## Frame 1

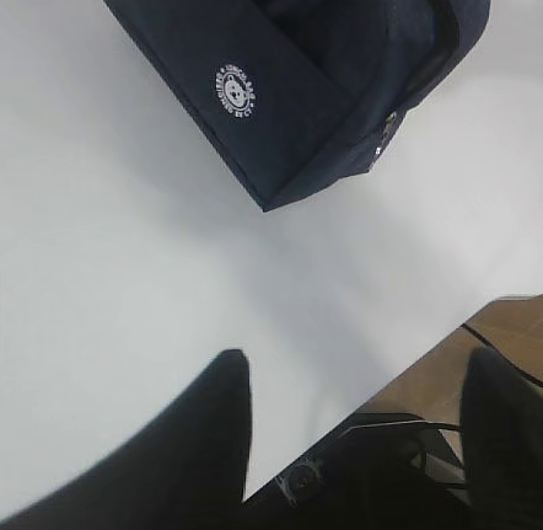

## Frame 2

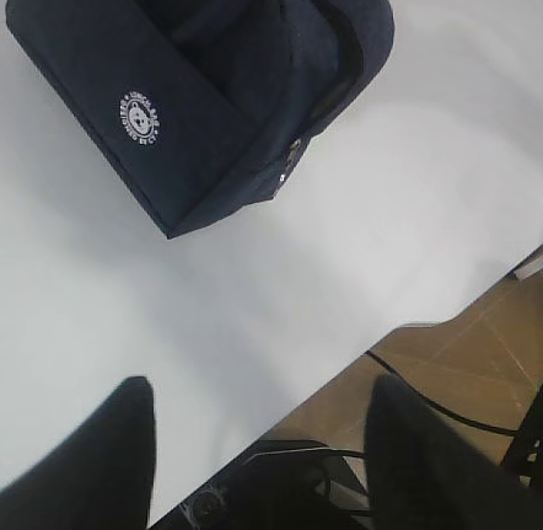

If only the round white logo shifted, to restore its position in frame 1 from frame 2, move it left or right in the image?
Right
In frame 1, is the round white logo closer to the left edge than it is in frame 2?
No
